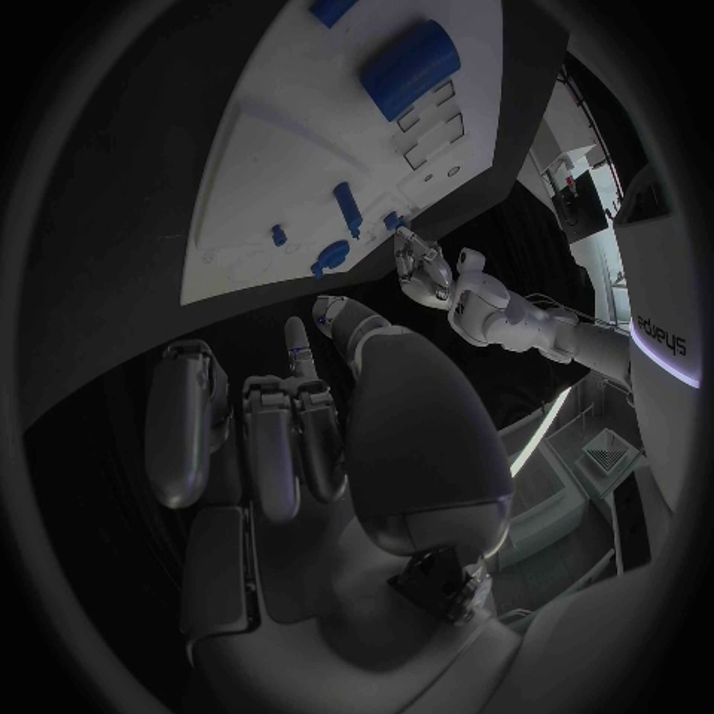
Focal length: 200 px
Please report the distance between the lens and the point at (225, 258). Reply in plain English.
=> The depth is 185mm.
Find the distance between the point at (503, 192) and the camera. Reply in plain English.
=> It's 427mm away.
Find which of the point at (219, 211) and the point at (342, 162) lies farther from the camera. Reply in plain English.
=> The farther one is the point at (342, 162).
How far does the point at (509, 271) lie from the point of view of this shot? Reply in plain English.
=> I'd estimate 1098mm.
Judging from the image, how far is the point at (342, 162) from the point at (503, 192)? Reply in plain English.
=> Just about 614mm.
